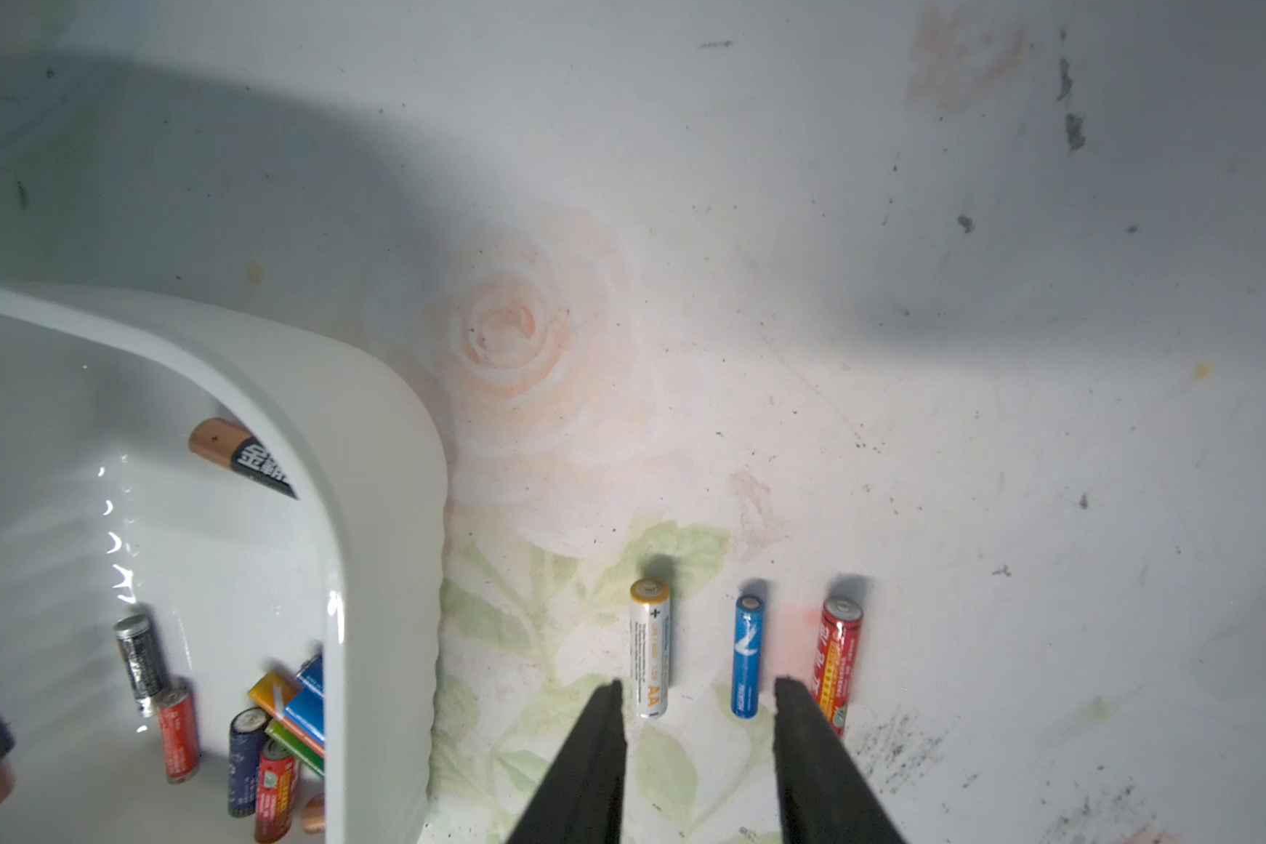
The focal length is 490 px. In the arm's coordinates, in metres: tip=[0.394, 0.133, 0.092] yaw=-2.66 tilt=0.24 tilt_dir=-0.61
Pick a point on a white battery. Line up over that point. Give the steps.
White battery: at (648, 591)
Going straight down, the gripper lands at: (712, 514)
Error right in the picture ≈ -0.021 m
Error up in the picture ≈ -0.026 m
Picture right, in the arm's axes = (cos(yaw), sin(yaw)) = (cos(-2.66), sin(-2.66)) = (-0.886, -0.463)
Picture up, in the arm's axes = (-sin(yaw), cos(yaw)) = (0.463, -0.886)
Move = error right * picture right + error up * picture up = -0.021 * (-0.886, -0.463) + (-0.026) * (0.463, -0.886) = (0.007, 0.033) m
Goal = tip + move = (0.394, 0.133) + (0.007, 0.033) = (0.401, 0.166) m
Distance to move = sqrt(0.007^2 + 0.033^2) = 0.034 m
Lined up before the move (within 0.02 m)? 0.034 >= 0.02, so no
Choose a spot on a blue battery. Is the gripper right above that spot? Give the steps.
Blue battery: at (750, 605)
Going straight down, the gripper lands at: (712, 514)
Error right in the picture ≈ 0.015 m
Error up in the picture ≈ -0.030 m
Picture right, in the arm's axes = (cos(yaw), sin(yaw)) = (cos(-2.66), sin(-2.66)) = (-0.886, -0.463)
Picture up, in the arm's axes = (-sin(yaw), cos(yaw)) = (0.463, -0.886)
Move = error right * picture right + error up * picture up = 0.015 * (-0.886, -0.463) + (-0.030) * (0.463, -0.886) = (-0.027, 0.020) m
Goal = tip + move = (0.394, 0.133) + (-0.027, 0.020) = (0.367, 0.153) m
Distance to move = sqrt((-0.027)^2 + 0.020^2) = 0.034 m
Lined up (within 0.02 m)? 0.034 >= 0.02, so no
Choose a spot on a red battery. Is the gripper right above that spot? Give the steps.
Red battery: at (174, 700)
Going straight down, the gripper lands at: (712, 514)
Error right in the picture ≈ -0.234 m
Error up in the picture ≈ -0.093 m
Picture right, in the arm's axes = (cos(yaw), sin(yaw)) = (cos(-2.66), sin(-2.66)) = (-0.886, -0.463)
Picture up, in the arm's axes = (-sin(yaw), cos(yaw)) = (0.463, -0.886)
Move = error right * picture right + error up * picture up = -0.234 * (-0.886, -0.463) + (-0.093) * (0.463, -0.886) = (0.164, 0.191) m
Goal = tip + move = (0.394, 0.133) + (0.164, 0.191) = (0.558, 0.324) m
Distance to move = sqrt(0.164^2 + 0.191^2) = 0.252 m
Lined up (within 0.02 m)? 0.252 >= 0.02, so no
